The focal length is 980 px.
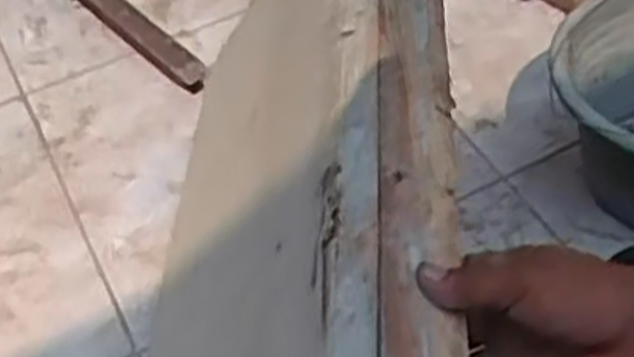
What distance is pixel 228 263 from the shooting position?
0.697 metres

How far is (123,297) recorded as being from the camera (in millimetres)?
964

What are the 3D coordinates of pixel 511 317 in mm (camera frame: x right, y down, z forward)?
(100, 72, 511)

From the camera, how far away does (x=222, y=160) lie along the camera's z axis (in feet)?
3.022

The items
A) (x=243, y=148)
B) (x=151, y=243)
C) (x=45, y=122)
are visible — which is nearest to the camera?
(x=243, y=148)

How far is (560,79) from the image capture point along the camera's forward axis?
86.6 cm

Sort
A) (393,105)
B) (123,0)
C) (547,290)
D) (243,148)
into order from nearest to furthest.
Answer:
(547,290) → (393,105) → (243,148) → (123,0)

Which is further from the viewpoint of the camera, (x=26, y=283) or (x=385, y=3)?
(x=26, y=283)

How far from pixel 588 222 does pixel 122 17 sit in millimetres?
608

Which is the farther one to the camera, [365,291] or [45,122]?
[45,122]

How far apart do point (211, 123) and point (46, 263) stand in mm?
216

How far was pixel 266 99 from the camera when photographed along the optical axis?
2.895ft

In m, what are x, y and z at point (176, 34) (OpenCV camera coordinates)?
(-0.169, -0.172, 1.175)

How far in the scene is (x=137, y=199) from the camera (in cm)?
103.6

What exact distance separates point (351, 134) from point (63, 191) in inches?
21.18

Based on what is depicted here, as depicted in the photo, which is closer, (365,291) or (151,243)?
(365,291)

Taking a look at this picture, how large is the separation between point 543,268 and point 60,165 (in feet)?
2.227

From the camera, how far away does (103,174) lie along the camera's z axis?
3.457ft

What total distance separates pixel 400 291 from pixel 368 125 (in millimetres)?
118

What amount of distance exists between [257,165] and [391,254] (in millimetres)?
362

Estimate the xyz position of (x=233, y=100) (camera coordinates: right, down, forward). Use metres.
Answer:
(-0.078, -0.072, 0.913)

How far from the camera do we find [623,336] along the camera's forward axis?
0.485 metres

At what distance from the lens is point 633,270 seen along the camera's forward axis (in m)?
0.495
